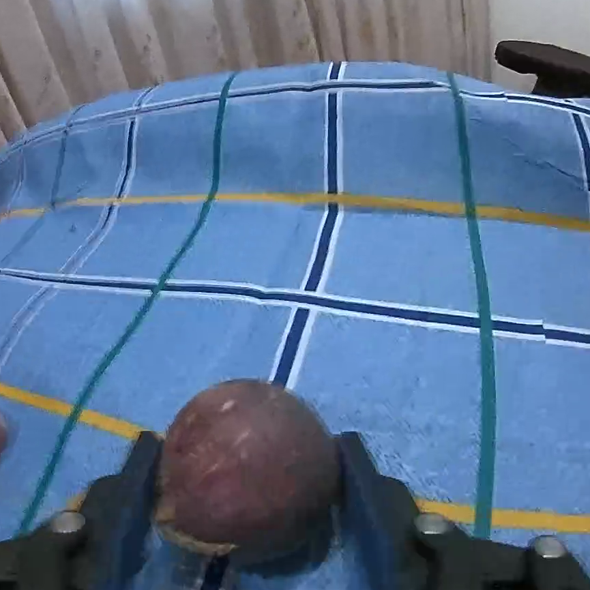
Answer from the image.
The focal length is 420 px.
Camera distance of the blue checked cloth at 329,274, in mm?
189 millimeters
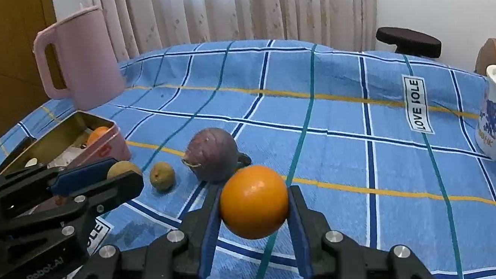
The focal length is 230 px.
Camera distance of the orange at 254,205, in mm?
101 millimeters
